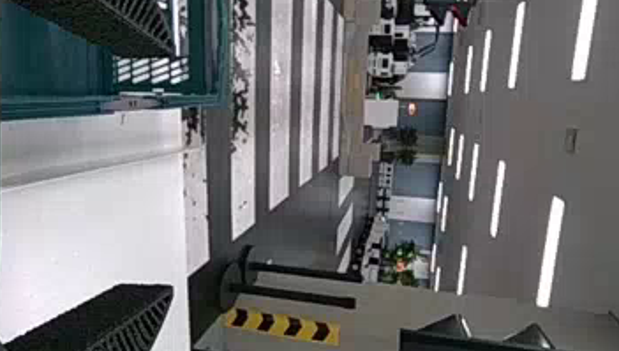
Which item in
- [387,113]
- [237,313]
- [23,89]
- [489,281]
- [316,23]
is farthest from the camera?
[387,113]

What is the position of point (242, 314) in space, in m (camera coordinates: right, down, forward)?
(-0.458, 0.957, 2.645)

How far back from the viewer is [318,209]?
5.360m

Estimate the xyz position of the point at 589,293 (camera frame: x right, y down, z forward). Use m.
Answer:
(2.290, 0.966, 3.046)

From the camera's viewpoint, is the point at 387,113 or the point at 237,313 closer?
the point at 237,313

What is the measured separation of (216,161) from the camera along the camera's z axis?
2.384 m

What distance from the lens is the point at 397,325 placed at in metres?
2.585

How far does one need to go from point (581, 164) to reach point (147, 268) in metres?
3.909

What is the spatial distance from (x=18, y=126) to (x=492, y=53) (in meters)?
8.404

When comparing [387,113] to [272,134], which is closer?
[272,134]

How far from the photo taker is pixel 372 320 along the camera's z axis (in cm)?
263.8

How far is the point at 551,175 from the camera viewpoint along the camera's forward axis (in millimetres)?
4072

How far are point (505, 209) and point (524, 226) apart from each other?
3.306ft

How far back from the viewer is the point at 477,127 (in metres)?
8.415

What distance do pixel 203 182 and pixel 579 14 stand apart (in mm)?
3950

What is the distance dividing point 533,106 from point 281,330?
14.009 feet

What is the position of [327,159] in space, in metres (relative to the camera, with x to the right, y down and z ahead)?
(0.263, -0.237, 5.647)

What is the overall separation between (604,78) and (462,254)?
20.023 feet

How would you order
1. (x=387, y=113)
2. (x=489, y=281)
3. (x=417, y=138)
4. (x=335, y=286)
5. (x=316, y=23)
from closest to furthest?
(x=335, y=286) < (x=316, y=23) < (x=489, y=281) < (x=387, y=113) < (x=417, y=138)

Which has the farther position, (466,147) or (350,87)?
(466,147)

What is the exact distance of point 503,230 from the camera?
18.782 feet

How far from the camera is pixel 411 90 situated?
1290.3cm

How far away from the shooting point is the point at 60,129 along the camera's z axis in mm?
441
